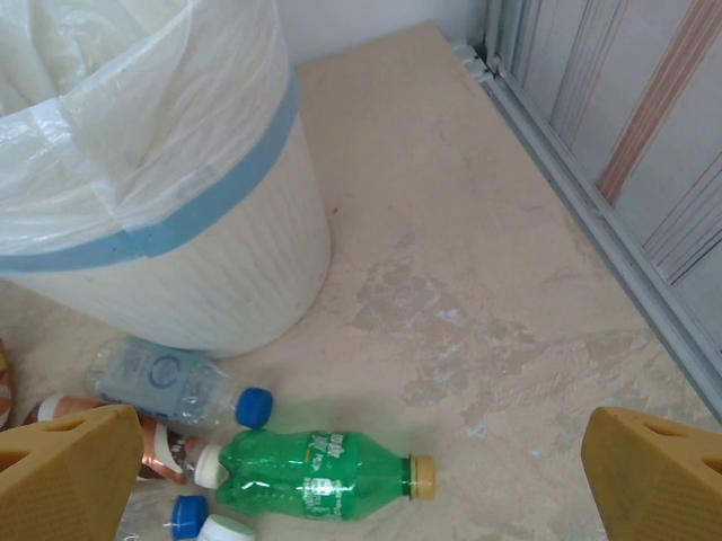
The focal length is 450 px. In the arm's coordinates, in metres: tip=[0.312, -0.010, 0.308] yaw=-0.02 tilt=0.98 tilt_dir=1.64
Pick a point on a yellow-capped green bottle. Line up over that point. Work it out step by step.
Yellow-capped green bottle: pixel (310, 475)
Spot straight below the gripper: (415, 488)
Error right in the picture: about -0.071 m
Error up in the picture: about 0.009 m
Picture right, in the arm's axes = (cos(yaw), sin(yaw)) = (cos(-0.02), sin(-0.02)) = (1.000, -0.020)
Picture up, in the arm's axes = (-sin(yaw), cos(yaw)) = (0.020, 1.000)
Move = error right * picture right + error up * picture up = -0.071 * (1.000, -0.020) + 0.009 * (0.020, 1.000) = (-0.071, 0.010) m
Target = tip + move = (0.312, -0.010) + (-0.071, 0.010) = (0.241, 0.000) m
Length of the move = sqrt((-0.071)^2 + 0.010^2) = 0.072 m
Already lined up (within 0.02 m)? 0.072 >= 0.02, so no
